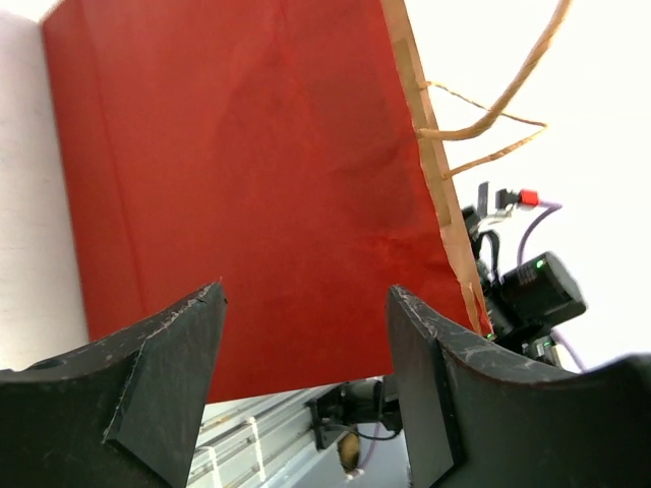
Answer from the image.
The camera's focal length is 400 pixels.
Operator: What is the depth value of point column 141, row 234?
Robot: around 265 millimeters
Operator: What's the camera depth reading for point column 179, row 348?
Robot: around 104 millimeters
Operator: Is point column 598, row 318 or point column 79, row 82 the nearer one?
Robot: point column 79, row 82
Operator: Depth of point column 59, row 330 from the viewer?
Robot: around 275 millimeters
